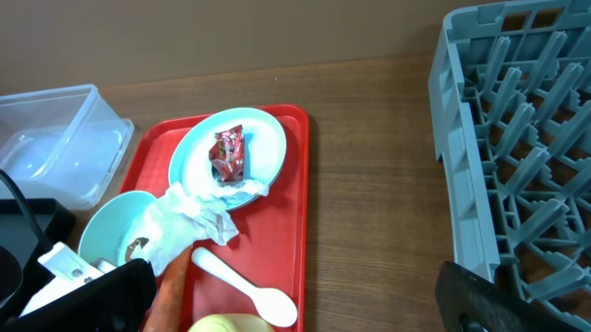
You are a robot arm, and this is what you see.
Query: Is the pale blue plate at column 189, row 169 left of the claw?
Result: yes
Query: Quick one: is the gripper right or left of the light blue bowl at column 109, row 225 in the frame?
Result: right
Query: Keeping the white spoon at column 273, row 303 where it is, which way must the light blue bowl at column 109, row 225 be moved to reach it, right or left?
Result: right
Query: Does the pale blue plate at column 189, row 169 have to move farther from or closer to the camera to get to the white spoon at column 273, row 303?
Result: closer
Query: The gripper should steer clear of the white spoon at column 273, row 303. Does that mean moving down or up in the image?
Result: up
Query: When the light blue bowl at column 109, row 225 is moved to the white spoon at column 273, row 303, is the motion up or down in the image?
Result: down
